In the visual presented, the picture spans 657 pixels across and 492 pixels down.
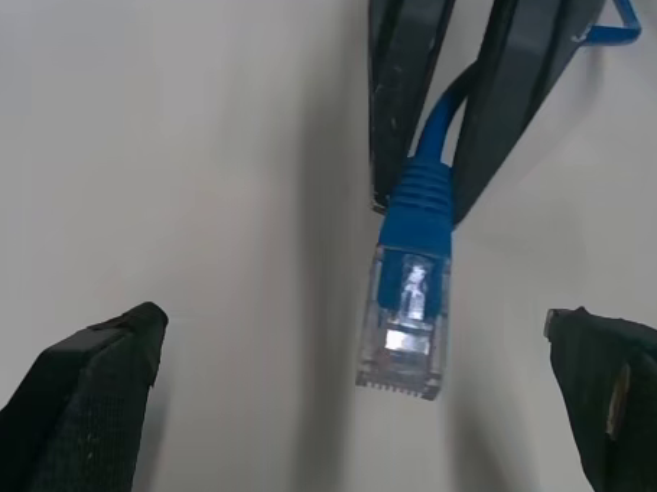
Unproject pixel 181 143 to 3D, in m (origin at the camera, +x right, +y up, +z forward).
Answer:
(-0.052, 0.036, 0.203)

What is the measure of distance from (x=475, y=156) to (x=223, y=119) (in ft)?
0.420

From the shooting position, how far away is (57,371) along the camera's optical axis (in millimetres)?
69

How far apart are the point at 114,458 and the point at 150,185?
12.8 cm

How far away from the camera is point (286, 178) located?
0.197 meters

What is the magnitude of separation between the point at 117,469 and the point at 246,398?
7.1 centimetres

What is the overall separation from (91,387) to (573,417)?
0.239ft

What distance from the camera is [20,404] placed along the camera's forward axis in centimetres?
6.4

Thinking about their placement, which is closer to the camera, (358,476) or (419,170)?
(419,170)

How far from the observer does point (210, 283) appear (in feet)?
0.557

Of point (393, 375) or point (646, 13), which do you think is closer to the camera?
point (393, 375)

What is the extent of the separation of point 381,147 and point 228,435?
0.081m

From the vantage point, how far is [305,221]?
0.186 meters

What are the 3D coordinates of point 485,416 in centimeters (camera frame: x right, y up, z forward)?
(4.1, -4.4, 14.7)

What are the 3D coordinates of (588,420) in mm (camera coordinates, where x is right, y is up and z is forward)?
(39, -27, 86)

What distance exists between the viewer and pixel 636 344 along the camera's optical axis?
7.6 centimetres

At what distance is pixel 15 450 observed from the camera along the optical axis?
58 millimetres

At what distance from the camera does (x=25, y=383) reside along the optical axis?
0.067 metres

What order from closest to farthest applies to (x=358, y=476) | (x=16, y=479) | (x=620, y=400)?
(x=16, y=479), (x=620, y=400), (x=358, y=476)

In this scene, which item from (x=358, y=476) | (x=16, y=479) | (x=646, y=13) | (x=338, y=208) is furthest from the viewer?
(x=646, y=13)

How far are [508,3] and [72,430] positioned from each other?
0.096 meters

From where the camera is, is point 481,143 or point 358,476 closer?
point 481,143

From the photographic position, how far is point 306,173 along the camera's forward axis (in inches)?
7.83
